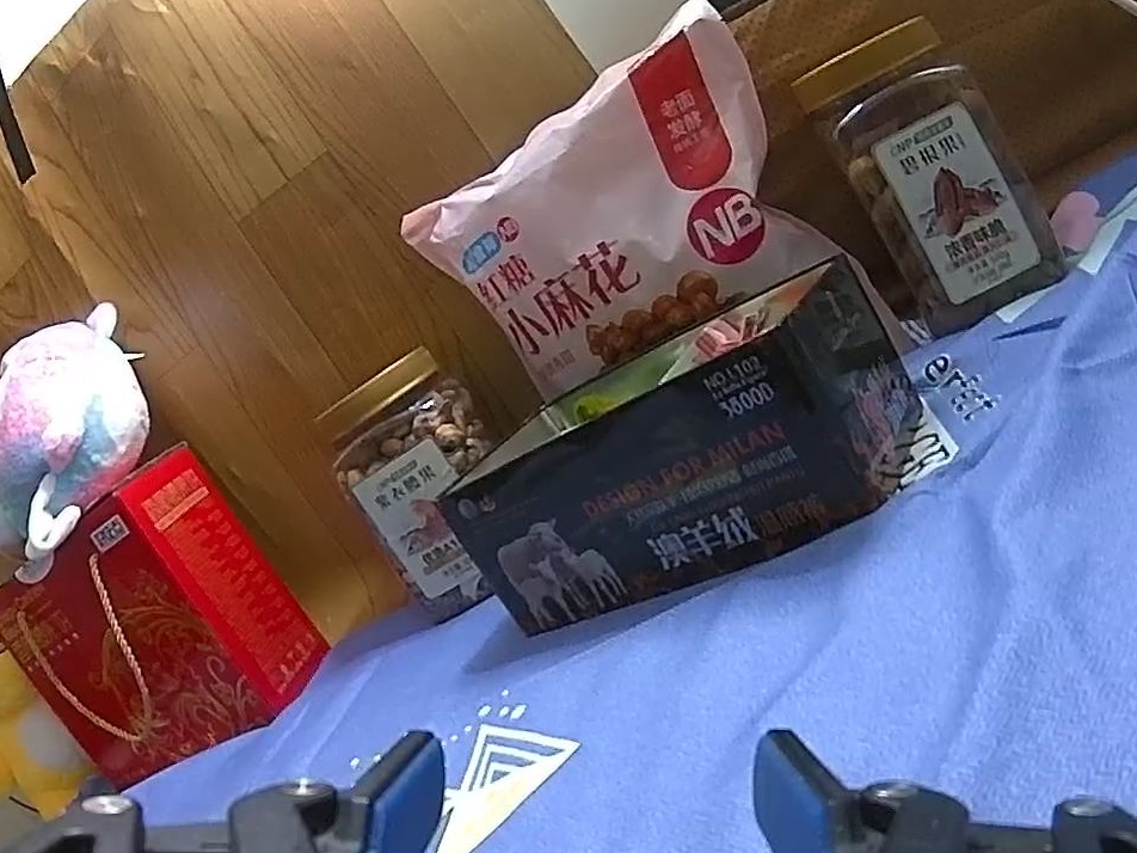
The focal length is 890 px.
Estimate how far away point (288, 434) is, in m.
0.631
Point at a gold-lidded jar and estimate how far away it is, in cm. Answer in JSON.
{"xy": [953, 206], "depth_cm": 41.9}
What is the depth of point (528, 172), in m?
0.484
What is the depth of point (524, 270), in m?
0.505
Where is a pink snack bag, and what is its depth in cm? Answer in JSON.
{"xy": [628, 221], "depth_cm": 47.5}
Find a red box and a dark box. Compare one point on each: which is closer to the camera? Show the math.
Red box: at (164, 637), depth ≈ 55.9 cm
Dark box: at (768, 427), depth ≈ 32.5 cm
Compare the depths: 32.5 < 55.9
Closer: dark box
